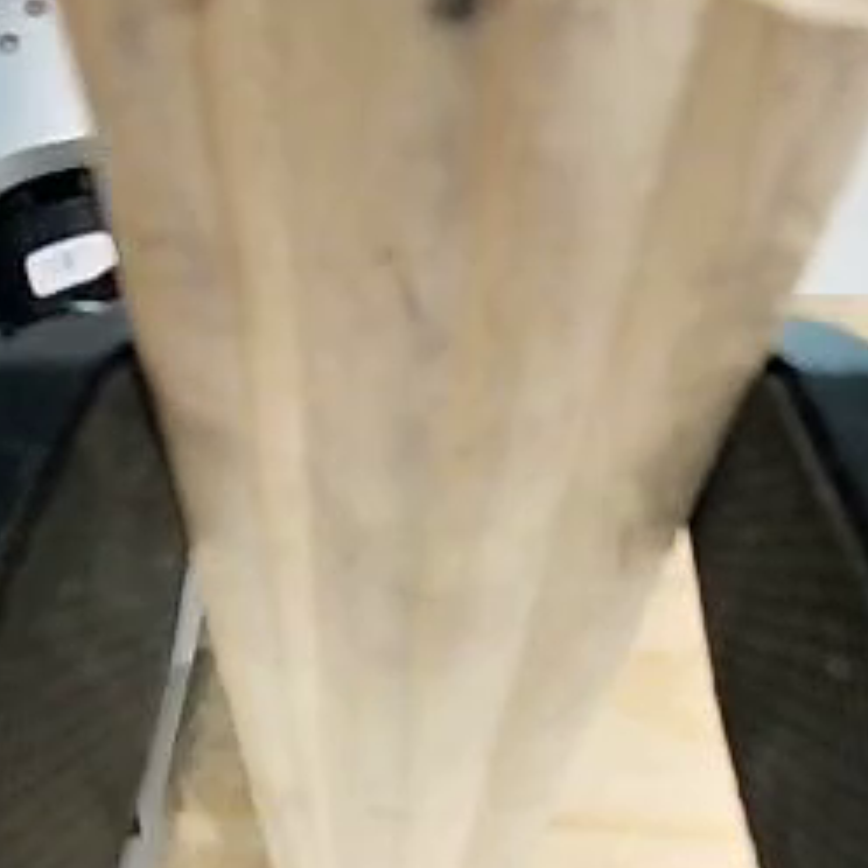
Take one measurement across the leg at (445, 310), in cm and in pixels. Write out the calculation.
Actual size ≈ 4.6 cm
Edge pixels: (153, 382), (826, 217)
Size in pixels = sqrt((826 - 153)^2 + (382 - 217)^2) = 693 px
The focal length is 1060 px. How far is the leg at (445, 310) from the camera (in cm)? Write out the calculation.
Depth = focal length * actual size / size in pixels = 1060 * 4.6 / 693 = 7.0 cm
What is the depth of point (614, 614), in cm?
9.1
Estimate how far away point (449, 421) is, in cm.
7.1
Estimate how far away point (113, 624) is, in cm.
7.0
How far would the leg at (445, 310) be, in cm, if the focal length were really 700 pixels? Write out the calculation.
Depth = focal length * actual size / size in pixels = 700 * 4.6 / 693 = 4.6 cm
